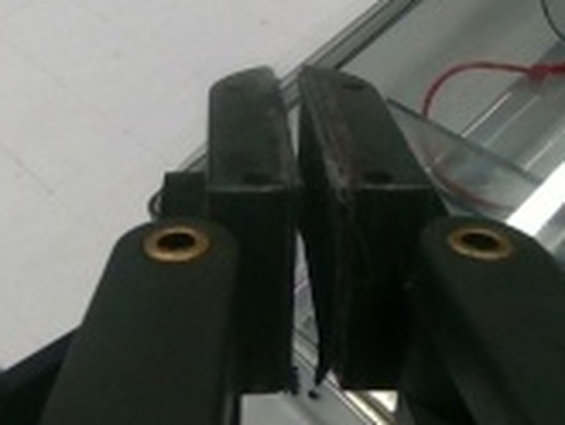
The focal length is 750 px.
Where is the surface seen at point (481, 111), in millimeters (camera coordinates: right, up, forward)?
(52, 27, 199)

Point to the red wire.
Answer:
(563, 87)

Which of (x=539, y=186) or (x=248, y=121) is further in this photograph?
(x=539, y=186)

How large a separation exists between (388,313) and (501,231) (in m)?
0.02

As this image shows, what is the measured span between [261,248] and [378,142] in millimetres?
22

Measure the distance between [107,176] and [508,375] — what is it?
17.6 centimetres

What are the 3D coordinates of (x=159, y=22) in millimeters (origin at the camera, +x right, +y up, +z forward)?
(-45, 69, 263)

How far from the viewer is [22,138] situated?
243 mm

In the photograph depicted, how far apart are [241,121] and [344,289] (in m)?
0.03

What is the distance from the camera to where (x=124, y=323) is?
67 mm

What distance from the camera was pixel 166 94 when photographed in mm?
239

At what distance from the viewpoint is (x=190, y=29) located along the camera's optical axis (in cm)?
25.7

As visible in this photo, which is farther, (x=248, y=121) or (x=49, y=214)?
(x=49, y=214)

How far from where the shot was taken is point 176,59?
248mm

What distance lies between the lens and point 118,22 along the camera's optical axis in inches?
10.63

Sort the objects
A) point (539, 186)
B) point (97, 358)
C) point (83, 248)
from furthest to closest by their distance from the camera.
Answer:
1. point (83, 248)
2. point (539, 186)
3. point (97, 358)

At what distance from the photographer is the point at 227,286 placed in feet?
0.24

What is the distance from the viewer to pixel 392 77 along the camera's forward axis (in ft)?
0.57
